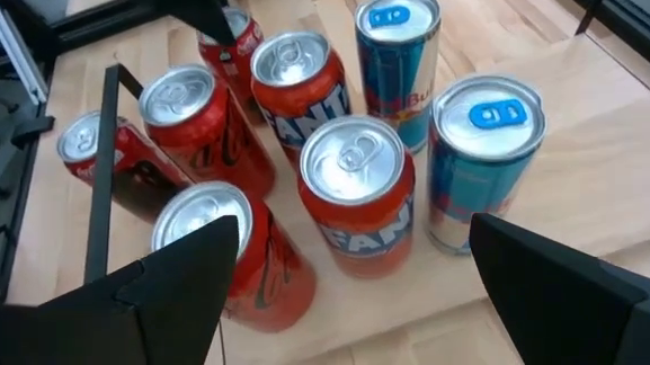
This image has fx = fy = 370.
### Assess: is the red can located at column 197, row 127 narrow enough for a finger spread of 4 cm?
No

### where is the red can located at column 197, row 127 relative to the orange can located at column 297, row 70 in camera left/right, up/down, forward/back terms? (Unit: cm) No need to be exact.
Left 6 cm, then down 4 cm, then back 0 cm

